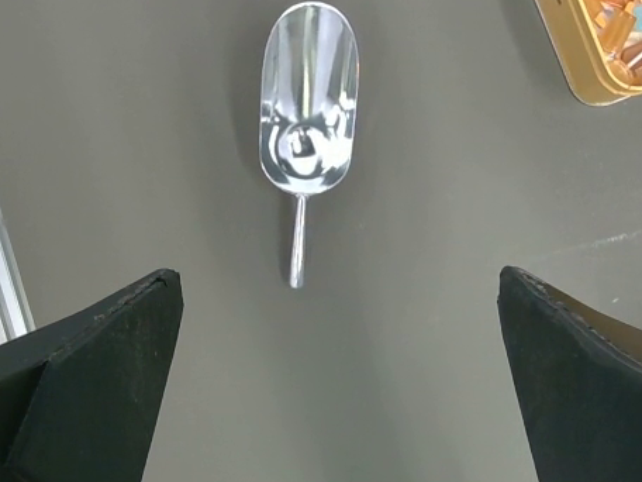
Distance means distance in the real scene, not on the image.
**Question:** Distance between the spot at pixel (x=452, y=292) and the spot at pixel (x=541, y=64) please
Roughly is fine.
**Answer:** Measured point to point, the spot at pixel (x=452, y=292) and the spot at pixel (x=541, y=64) are 165 millimetres apart.

**Question:** Checking: how far is the spot at pixel (x=541, y=64) from my camera right now? Roughly is fine.
**Answer:** The z-distance from the camera to the spot at pixel (x=541, y=64) is 359 millimetres.

**Question:** Between the spot at pixel (x=194, y=198) and the spot at pixel (x=487, y=327), how far is it? Roughly is fine.
**Answer:** Straight-line distance, the spot at pixel (x=487, y=327) to the spot at pixel (x=194, y=198): 222 millimetres.

**Question:** Checking: how far is the spot at pixel (x=194, y=198) from my camera right now? Roughly is fine.
**Answer:** The camera sees the spot at pixel (x=194, y=198) at a depth of 388 millimetres.

